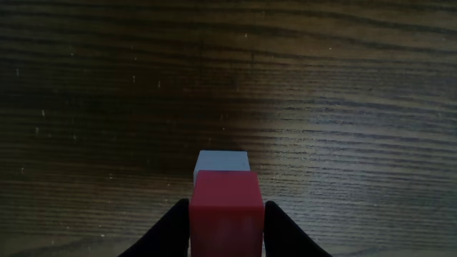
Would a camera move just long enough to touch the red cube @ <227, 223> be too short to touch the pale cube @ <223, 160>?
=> Yes.
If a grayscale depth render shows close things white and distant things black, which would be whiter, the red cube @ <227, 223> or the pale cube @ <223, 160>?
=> The red cube.
